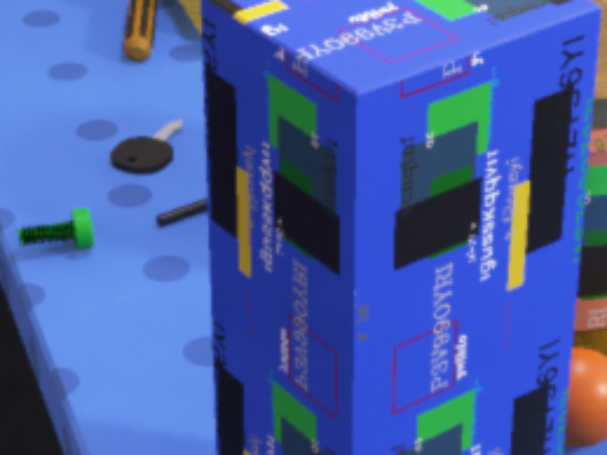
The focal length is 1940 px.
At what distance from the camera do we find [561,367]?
0.53 meters

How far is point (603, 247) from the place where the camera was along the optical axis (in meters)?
0.65

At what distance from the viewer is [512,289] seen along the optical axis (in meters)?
0.50

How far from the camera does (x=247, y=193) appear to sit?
0.49m

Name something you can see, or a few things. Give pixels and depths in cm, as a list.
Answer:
- screwdriver (141,17): 85.9 cm
- bolt (62,231): 71.8 cm
- box (392,287): 46.9 cm

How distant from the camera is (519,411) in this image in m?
0.52
